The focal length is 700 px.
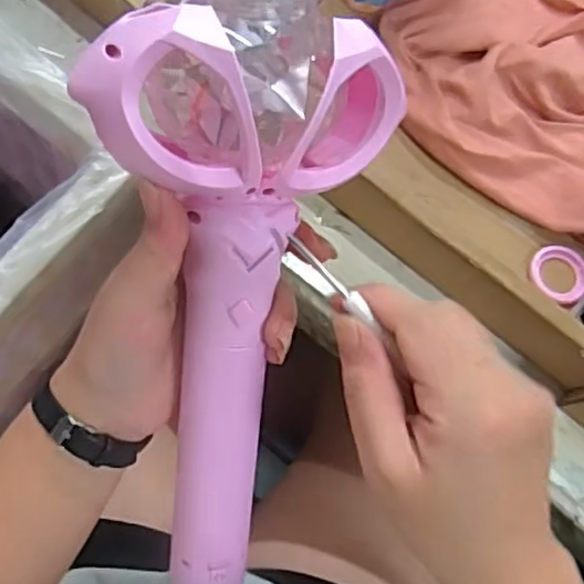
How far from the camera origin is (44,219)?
1.282ft

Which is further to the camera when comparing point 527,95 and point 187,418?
point 527,95

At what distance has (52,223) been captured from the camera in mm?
392

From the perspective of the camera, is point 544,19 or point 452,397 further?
point 544,19

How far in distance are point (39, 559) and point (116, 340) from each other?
0.382ft

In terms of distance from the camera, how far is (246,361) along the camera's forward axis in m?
0.30

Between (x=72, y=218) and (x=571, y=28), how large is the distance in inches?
14.50

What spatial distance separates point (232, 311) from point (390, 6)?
0.32 metres

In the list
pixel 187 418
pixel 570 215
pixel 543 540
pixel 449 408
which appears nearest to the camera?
pixel 449 408

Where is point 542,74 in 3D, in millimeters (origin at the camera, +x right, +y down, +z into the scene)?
(167, -147, 475)

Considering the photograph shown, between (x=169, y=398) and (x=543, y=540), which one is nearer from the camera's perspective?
(x=543, y=540)

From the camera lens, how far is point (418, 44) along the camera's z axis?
0.49m

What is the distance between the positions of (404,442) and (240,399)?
7.9 centimetres

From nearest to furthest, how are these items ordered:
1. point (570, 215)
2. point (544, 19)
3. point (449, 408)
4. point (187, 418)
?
point (449, 408) → point (187, 418) → point (570, 215) → point (544, 19)

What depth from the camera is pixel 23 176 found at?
0.56 meters

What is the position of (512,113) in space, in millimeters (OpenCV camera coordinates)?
(146, -120, 473)

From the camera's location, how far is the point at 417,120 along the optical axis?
0.46m

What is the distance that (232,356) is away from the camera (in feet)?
0.98

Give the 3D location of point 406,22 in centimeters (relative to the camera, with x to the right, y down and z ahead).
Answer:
(8.1, -19.3, 49.3)

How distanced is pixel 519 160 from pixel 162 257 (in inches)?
11.42

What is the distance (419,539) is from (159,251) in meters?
0.14

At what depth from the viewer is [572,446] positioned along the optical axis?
439mm

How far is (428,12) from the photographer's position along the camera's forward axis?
0.50 m
